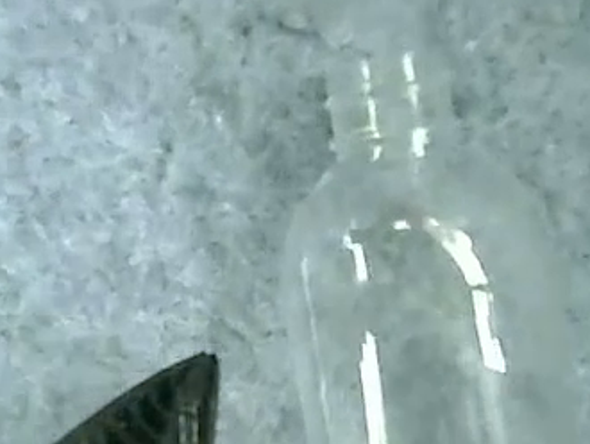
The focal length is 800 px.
depth at pixel [379, 342]:
15 centimeters
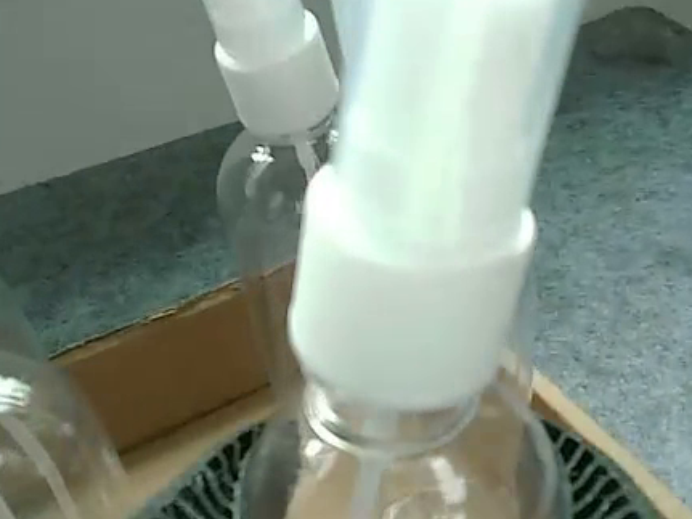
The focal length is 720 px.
depth at pixel [233, 370]:
23 centimeters
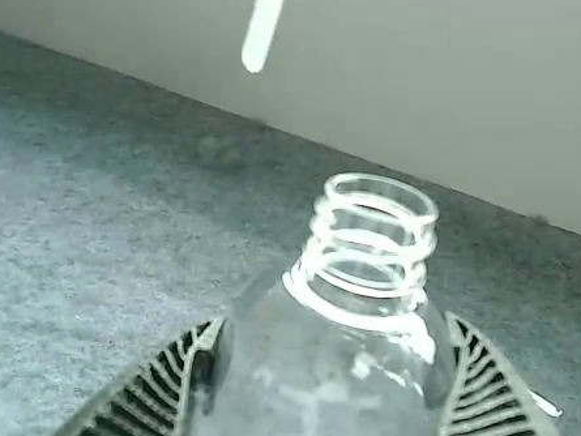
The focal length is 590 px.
depth at pixel [498, 204]:
46 centimeters
